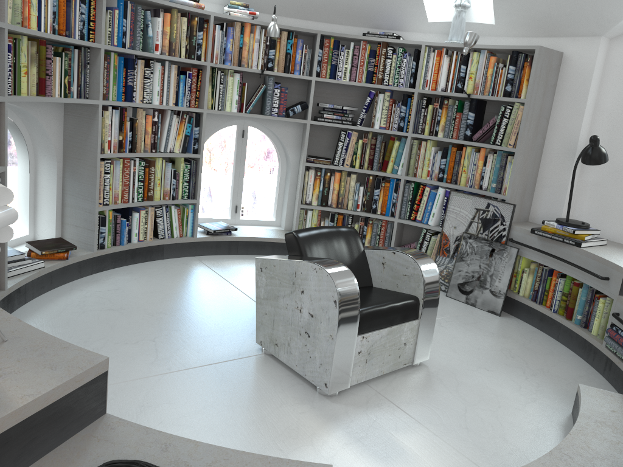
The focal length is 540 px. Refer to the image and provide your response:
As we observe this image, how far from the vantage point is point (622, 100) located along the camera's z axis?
3.99 metres

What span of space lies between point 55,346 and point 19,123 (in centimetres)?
280

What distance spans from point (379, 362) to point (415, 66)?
2770 mm

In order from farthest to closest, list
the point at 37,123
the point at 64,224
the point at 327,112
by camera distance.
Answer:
the point at 327,112
the point at 64,224
the point at 37,123

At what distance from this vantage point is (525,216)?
4.45 metres

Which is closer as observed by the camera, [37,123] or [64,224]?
[37,123]

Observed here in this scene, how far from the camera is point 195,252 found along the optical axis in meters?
4.75

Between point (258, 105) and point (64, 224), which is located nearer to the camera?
point (64, 224)

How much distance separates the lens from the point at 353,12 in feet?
15.8

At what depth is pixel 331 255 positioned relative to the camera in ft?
10.5

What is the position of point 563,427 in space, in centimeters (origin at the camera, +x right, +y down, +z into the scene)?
(128, 106, 273)

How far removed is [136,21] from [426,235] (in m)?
2.93

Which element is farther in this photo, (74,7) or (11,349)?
(74,7)

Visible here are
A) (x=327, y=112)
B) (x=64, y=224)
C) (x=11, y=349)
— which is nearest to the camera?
(x=11, y=349)

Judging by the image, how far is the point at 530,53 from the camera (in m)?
4.27

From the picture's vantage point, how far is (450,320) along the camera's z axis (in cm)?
399

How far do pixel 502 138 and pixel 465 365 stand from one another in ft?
6.31

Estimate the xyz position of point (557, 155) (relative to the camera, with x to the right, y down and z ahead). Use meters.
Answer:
(1.95, -0.49, 4.27)

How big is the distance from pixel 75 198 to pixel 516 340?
11.0 feet

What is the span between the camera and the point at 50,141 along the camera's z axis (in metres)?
3.89

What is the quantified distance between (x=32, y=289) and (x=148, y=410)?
4.93 feet

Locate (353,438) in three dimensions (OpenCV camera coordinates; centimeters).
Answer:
(19, 100, 243)

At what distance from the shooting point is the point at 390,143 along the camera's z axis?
4.83 m
